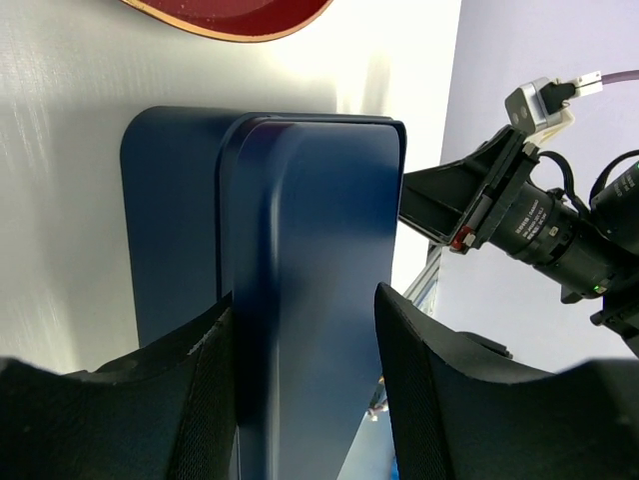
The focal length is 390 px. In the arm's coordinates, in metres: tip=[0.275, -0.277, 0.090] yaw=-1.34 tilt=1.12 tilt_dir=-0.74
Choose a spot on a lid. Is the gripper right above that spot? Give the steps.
Lid: at (311, 251)
Going straight down, the gripper lands at: (311, 290)
Gap right in the picture ≈ -0.007 m
Gap up in the picture ≈ 0.018 m
Picture right, in the arm's axes = (cos(yaw), sin(yaw)) = (cos(-1.34), sin(-1.34)) = (0.229, -0.973)
Picture up, in the arm's axes = (-sin(yaw), cos(yaw)) = (0.973, 0.229)
Move = gap right · picture right + gap up · picture up = -0.007 · (0.229, -0.973) + 0.018 · (0.973, 0.229) = (0.016, 0.011) m
Target = tip + move = (0.275, -0.277) + (0.016, 0.011) = (0.291, -0.266) m
Distance to move = √(0.016² + 0.011²) = 0.019 m
Lined up (within 0.02 m)? 0.019 < 0.02, so yes
